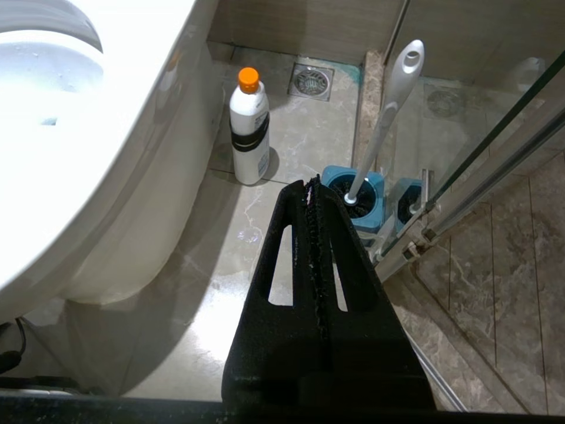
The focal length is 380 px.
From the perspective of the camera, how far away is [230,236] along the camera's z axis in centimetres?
66.7

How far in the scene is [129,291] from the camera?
608 mm

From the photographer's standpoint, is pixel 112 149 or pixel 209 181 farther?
pixel 209 181

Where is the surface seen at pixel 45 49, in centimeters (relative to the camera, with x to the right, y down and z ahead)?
(-30.4, -20.8, 47.1)

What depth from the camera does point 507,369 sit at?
0.565 meters

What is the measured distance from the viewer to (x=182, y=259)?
645 millimetres

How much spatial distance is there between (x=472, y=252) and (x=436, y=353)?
191mm

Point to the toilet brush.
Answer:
(388, 112)

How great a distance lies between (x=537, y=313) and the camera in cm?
60.3

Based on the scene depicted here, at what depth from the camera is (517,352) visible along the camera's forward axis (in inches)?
22.69

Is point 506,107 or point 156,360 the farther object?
point 156,360

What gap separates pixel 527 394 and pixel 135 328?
1.949 ft

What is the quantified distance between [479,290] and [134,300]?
1.842ft

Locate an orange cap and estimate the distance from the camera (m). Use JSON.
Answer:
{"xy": [249, 79], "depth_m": 0.503}

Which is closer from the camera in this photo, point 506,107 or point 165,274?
point 506,107

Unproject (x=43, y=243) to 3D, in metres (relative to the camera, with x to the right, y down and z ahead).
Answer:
(-0.174, 0.023, 0.267)

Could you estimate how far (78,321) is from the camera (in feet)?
1.964

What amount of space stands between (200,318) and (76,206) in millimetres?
371

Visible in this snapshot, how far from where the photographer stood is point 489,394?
1.759 ft
